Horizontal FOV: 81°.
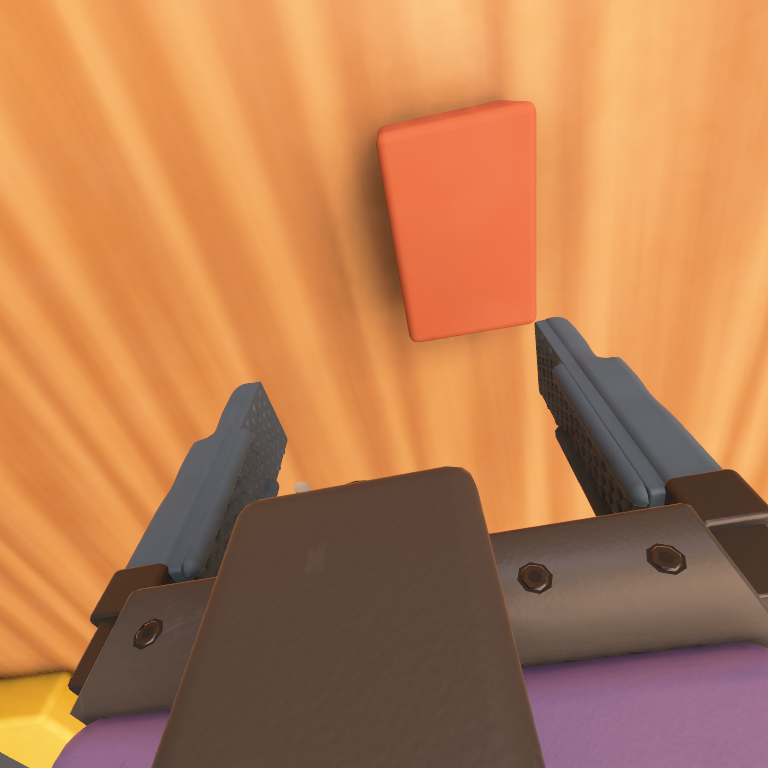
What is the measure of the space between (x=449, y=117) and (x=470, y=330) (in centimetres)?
8.7

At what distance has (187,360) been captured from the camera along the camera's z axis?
0.897 ft

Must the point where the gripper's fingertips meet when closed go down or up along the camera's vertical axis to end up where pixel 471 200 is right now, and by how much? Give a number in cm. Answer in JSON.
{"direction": "up", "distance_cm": 7.3}

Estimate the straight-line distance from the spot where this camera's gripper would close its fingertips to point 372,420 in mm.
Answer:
144

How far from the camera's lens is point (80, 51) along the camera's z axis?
0.623ft

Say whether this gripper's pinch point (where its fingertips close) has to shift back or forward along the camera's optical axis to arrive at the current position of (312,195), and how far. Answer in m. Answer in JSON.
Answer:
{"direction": "forward", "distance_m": 0.064}

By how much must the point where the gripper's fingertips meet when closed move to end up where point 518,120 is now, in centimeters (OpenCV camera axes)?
(4.3, -9.6, 0.3)

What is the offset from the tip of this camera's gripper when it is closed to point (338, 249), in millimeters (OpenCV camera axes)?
(-30, -72, 78)

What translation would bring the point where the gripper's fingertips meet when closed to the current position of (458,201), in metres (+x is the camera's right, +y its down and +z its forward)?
(0.024, -0.073, 0.018)

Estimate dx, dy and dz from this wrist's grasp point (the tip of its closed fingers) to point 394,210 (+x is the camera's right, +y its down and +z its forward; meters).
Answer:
(-0.002, -0.070, 0.020)

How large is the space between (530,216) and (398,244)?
0.178 ft

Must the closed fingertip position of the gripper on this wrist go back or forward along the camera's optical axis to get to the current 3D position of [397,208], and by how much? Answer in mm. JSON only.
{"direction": "forward", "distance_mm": 20}

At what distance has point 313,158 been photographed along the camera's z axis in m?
0.213

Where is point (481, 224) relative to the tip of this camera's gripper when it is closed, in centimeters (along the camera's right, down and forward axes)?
(3.4, -6.5, 2.3)

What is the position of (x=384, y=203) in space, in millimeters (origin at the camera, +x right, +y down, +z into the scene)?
(0, -91, 224)

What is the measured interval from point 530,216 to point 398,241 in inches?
2.13

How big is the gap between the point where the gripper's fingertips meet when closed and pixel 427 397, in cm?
13.3

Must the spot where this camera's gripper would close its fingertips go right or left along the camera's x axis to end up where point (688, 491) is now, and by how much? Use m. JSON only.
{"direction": "right", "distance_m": 0.048}

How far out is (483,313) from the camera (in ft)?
0.665

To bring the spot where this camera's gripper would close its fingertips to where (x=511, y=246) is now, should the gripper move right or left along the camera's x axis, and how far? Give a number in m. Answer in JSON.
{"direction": "right", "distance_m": 0.047}
